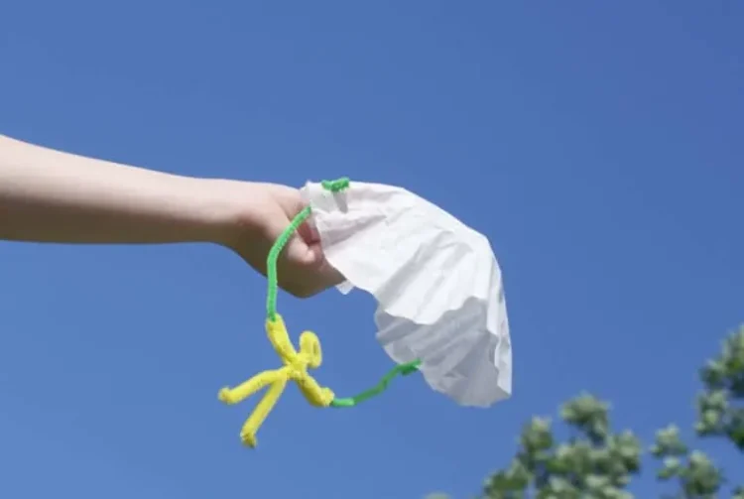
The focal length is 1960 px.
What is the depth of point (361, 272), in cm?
128.2
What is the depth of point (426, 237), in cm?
133.5
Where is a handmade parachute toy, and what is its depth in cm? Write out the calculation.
Pixel: (407, 294)
Edge pixels: (268, 298), (504, 300)
Size in pixels = √((504 - 268)² + (300 - 298)²) = 236 px
True size ≈ 16.0 cm
Distance from the camera = focal length · true size / size in pixels = 1960 · 16.0 / 236 = 132.9 cm
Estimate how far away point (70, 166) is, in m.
1.10
